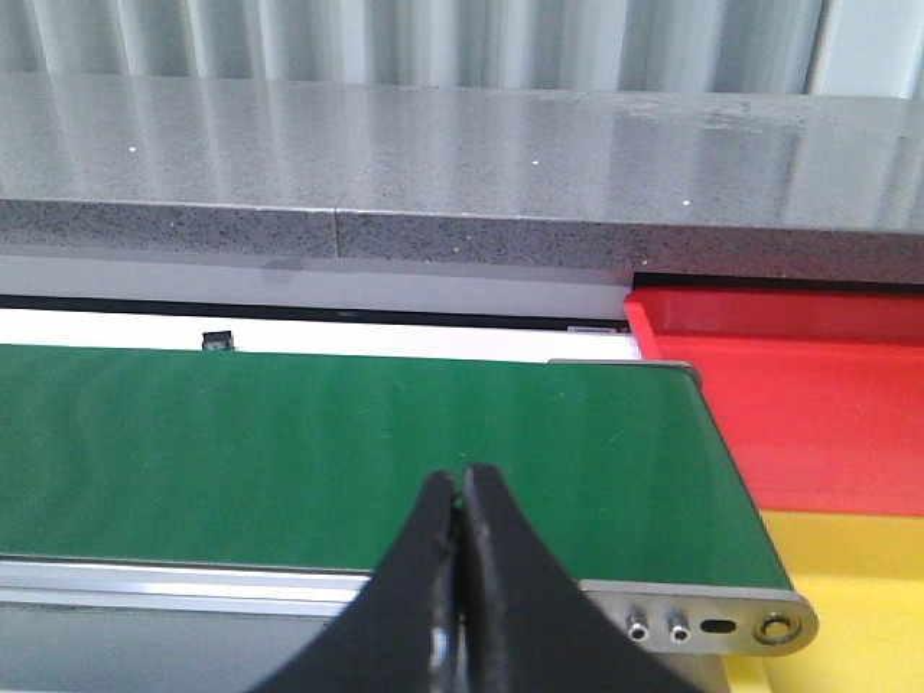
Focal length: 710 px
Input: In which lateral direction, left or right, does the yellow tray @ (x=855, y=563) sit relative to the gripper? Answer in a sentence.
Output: To grasp the yellow tray @ (x=855, y=563), the jaws have to slide right.
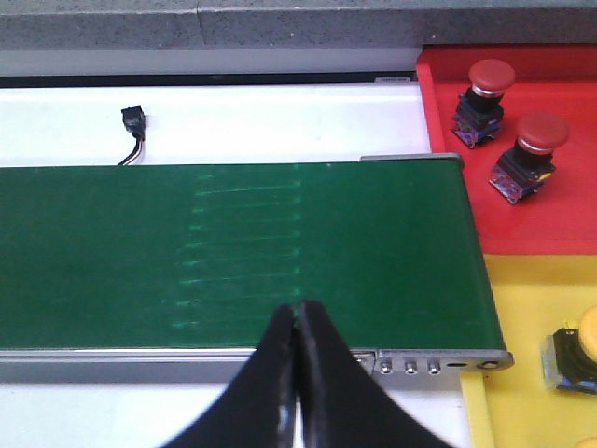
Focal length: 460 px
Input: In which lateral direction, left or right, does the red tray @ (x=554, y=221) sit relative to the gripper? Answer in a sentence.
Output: To grasp the red tray @ (x=554, y=221), the jaws have to slide right.
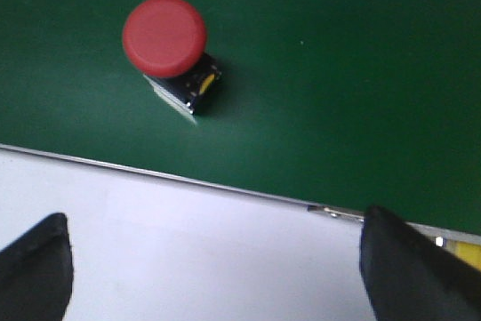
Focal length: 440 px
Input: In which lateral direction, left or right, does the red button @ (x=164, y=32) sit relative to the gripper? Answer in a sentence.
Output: To grasp the red button @ (x=164, y=32), the jaws have to slide left.
